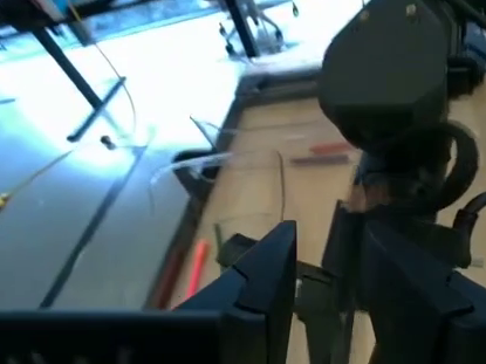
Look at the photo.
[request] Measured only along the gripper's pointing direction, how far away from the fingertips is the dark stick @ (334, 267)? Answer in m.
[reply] Around 0.084 metres.
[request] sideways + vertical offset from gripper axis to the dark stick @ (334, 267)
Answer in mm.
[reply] Right by 11 millimetres, then down by 65 millimetres.
